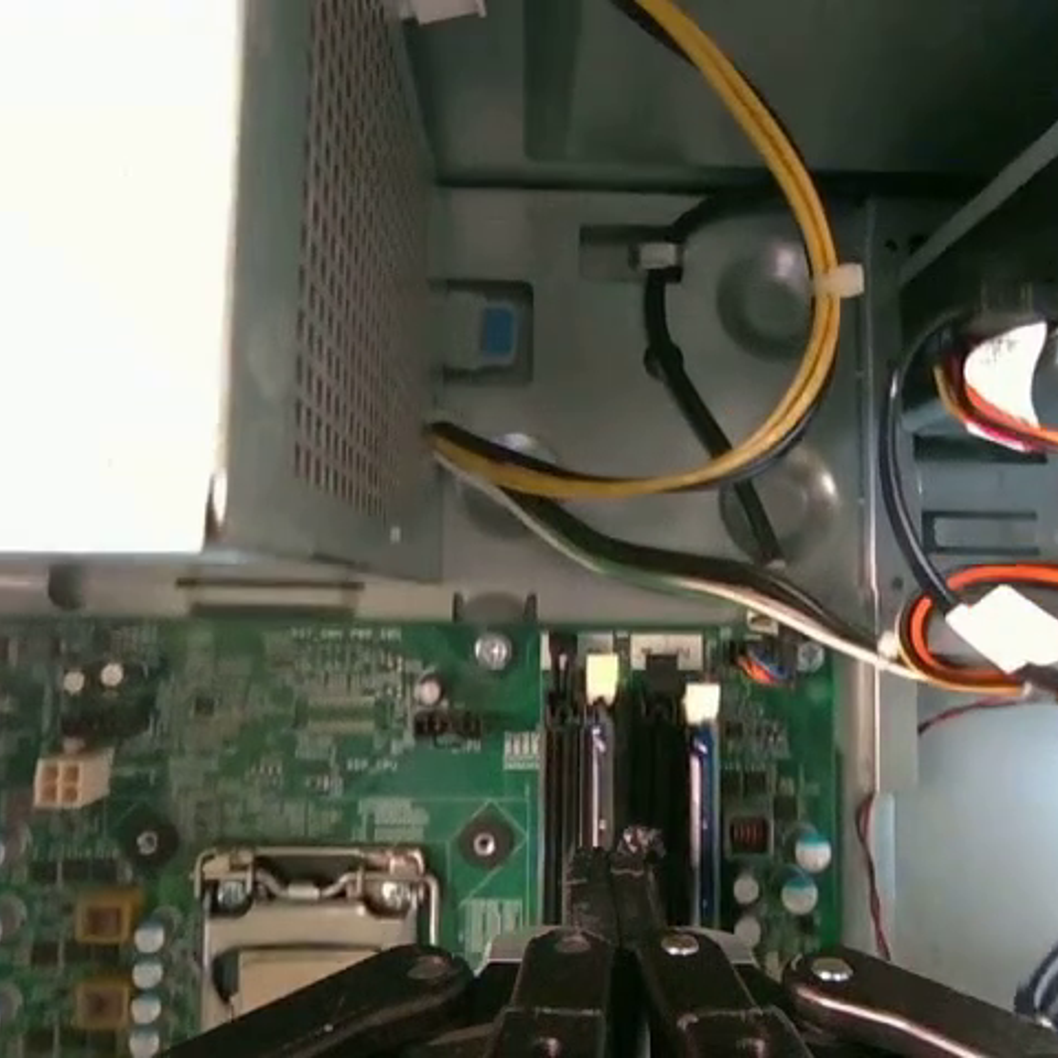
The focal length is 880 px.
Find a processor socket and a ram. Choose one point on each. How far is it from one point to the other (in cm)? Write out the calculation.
Processor socket: at (318, 929), depth ~ 19.0 cm
Ram: at (706, 799), depth ~ 17.8 cm
Difference in the image plane ~ 8.9 cm
Depth difference = 19.0 - 17.8 = 1.2 cm
Distance = sqrt(difference in the image plane**2 + depth difference**2) = sqrt(8.9**2 + 1.2**2) = 9.0 cm
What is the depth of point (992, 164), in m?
0.199
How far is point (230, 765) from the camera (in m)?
0.197
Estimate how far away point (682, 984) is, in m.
0.097
